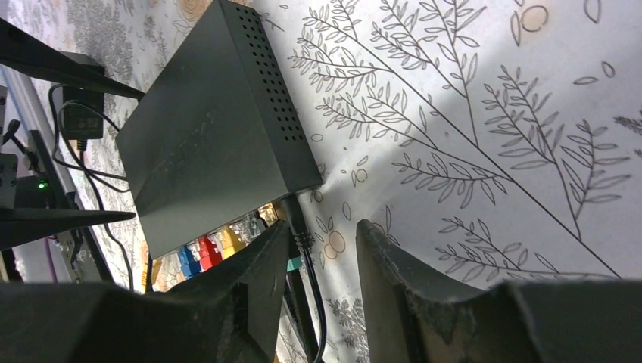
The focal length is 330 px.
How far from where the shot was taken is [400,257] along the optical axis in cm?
9.6

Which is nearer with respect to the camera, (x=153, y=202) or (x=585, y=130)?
(x=585, y=130)

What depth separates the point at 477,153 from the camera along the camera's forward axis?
0.118m

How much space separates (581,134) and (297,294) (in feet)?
0.432

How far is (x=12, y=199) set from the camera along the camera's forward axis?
0.748 feet

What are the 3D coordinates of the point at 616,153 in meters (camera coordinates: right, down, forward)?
(0.085, -0.009, 0.094)

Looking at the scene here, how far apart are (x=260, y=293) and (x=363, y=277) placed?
1.88 inches

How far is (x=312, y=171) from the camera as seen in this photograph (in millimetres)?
157

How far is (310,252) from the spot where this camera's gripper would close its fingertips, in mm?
30

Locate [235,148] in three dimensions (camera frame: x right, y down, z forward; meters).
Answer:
(-0.044, -0.018, 0.164)

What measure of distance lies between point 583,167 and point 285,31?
0.451 feet

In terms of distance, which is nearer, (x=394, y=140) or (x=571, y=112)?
(x=571, y=112)

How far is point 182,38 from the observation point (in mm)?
217

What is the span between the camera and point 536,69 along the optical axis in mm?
103

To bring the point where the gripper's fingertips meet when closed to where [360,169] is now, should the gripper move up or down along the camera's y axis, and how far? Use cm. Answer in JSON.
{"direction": "up", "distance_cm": 2.5}

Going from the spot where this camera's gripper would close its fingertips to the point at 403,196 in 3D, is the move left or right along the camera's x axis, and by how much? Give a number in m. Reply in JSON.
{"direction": "right", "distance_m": 0.034}

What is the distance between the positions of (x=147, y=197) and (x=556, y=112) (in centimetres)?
24.4

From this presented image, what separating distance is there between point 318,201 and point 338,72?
63mm

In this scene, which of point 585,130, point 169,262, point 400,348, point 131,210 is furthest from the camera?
point 131,210

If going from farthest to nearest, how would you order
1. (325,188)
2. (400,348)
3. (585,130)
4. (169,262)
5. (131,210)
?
(131,210)
(169,262)
(325,188)
(585,130)
(400,348)

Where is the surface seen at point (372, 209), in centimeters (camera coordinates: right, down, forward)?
(2.2, 1.1, 14.8)

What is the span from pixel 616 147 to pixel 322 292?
137 millimetres

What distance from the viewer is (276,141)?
15.0 centimetres

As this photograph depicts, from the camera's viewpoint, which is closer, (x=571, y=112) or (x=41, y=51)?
(x=571, y=112)

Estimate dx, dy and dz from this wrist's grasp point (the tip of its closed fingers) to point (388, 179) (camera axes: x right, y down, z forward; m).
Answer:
(0.029, -0.021, -0.008)

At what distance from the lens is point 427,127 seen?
0.127 meters

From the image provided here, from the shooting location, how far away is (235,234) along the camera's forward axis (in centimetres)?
19.4
